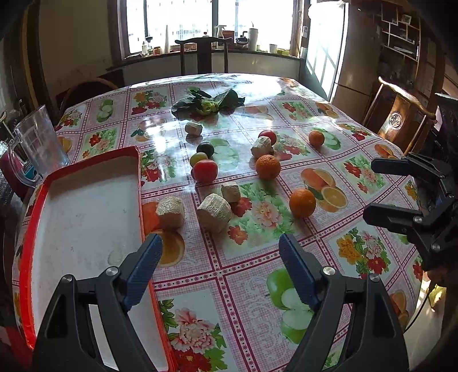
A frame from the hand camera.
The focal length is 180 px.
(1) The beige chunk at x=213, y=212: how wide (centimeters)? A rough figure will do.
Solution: 3 cm
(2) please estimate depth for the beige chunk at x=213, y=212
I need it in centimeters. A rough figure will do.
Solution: The beige chunk at x=213, y=212 sits about 18 cm away.
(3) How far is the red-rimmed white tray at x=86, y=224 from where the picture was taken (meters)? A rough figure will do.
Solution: Approximately 0.19 m.
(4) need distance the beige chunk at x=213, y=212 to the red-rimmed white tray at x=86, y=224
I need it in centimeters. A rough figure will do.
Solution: The distance is about 18 cm.
